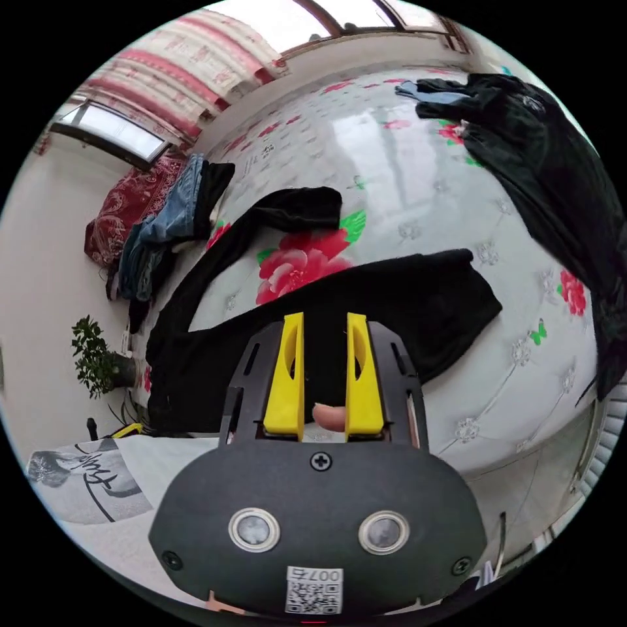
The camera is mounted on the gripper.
Question: In this image, is pixel [447, 454] over 9 cm away from the camera? (yes/no)
Answer: Yes

Question: Not the pixel distance, the real one: how far is pixel [361, 173] from pixel [441, 272]? Tell me briefly.
Answer: Close to 30.1 cm.

Question: Which of pixel [339, 187] and pixel [441, 272] is at the front, depth-wise? Tell me briefly.
Answer: pixel [441, 272]

Question: Distance of pixel [248, 229] from the lens? Tell me briefly.
Answer: 42.5 cm or so.

Question: Pixel [361, 173] — depth? Tell me briefly.
Answer: Roughly 32.5 cm from the viewpoint.

Question: If I'm looking through this camera, how far away is pixel [412, 213]? Tell me briefly.
Answer: About 25.7 cm.

Question: What's the as-the-crow-flies distance from pixel [412, 213] to pixel [248, 229]? Tell me briefly.
Answer: About 38.4 cm, straight-line.

